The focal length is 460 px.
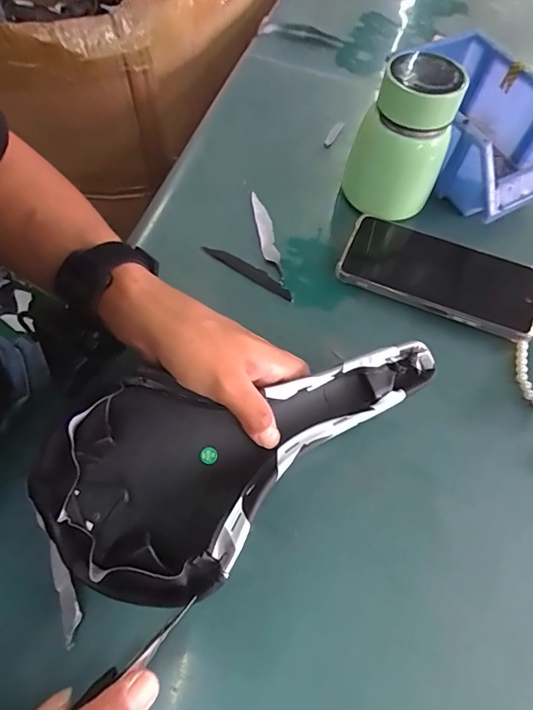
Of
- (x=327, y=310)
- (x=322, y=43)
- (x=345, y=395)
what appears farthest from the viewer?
(x=322, y=43)

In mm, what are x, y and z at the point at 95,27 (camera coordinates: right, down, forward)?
(-182, -348, 483)

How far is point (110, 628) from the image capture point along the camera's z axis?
0.288m

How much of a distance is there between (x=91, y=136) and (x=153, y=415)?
1.446 feet

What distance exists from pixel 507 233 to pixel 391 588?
0.330 metres

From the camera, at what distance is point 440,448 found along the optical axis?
1.114 ft

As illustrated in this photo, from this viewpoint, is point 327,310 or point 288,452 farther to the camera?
point 327,310

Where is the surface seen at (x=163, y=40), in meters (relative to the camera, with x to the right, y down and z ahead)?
(-0.117, -0.356, 0.515)

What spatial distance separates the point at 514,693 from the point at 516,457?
0.487 feet

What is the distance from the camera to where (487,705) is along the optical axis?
27.1cm

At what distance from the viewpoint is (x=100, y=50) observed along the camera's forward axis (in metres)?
0.496

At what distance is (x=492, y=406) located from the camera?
359mm

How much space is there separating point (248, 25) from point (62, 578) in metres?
0.697

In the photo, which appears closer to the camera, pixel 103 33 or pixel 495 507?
pixel 495 507

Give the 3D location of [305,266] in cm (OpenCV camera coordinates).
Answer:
(3.5, -7.9, 40.8)

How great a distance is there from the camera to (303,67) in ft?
1.805

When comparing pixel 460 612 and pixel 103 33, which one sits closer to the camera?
pixel 460 612

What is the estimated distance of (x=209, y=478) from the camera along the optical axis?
29.0 centimetres

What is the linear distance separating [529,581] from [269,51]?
601 mm

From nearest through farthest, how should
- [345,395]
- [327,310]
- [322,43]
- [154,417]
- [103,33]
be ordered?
1. [154,417]
2. [345,395]
3. [327,310]
4. [103,33]
5. [322,43]

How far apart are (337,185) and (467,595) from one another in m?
0.366

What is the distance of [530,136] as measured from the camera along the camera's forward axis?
0.459m

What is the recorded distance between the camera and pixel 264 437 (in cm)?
28.4
